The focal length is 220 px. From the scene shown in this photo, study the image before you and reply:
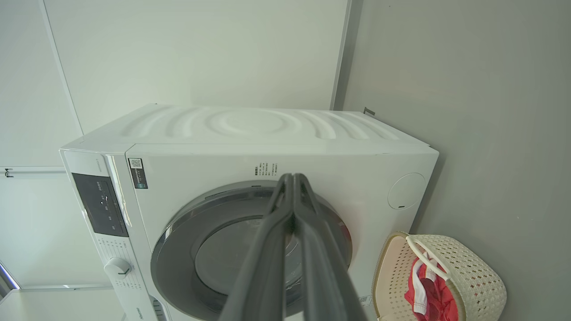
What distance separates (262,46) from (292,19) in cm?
13.2

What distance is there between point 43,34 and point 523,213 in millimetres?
1130

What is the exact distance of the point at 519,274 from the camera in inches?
11.41

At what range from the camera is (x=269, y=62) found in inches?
30.12

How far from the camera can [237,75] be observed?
2.501ft

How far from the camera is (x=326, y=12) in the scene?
718mm

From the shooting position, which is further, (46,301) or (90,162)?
(46,301)

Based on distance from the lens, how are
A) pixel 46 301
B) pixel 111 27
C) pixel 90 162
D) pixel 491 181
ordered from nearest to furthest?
pixel 90 162, pixel 491 181, pixel 111 27, pixel 46 301

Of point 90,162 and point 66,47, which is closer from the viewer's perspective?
point 90,162

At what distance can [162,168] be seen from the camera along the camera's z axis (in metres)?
0.296

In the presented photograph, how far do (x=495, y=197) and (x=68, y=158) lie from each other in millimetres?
621

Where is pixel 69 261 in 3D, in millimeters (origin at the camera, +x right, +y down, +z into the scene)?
(-962, 460, 931)

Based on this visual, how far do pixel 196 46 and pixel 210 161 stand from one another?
0.554 meters

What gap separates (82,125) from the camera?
72.1 centimetres

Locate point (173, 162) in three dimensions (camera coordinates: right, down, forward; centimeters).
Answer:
(-14.9, 0.5, 29.2)

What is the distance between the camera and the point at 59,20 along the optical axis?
600 millimetres

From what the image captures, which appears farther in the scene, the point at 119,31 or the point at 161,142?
the point at 119,31

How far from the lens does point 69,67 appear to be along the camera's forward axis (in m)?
0.644

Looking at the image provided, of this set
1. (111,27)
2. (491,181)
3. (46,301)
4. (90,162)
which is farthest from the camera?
(46,301)

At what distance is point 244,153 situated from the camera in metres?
0.301

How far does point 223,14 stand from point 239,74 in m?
0.182

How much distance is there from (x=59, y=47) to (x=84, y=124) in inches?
9.52

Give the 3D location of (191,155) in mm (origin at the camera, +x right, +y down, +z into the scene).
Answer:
(-123, -4, 289)
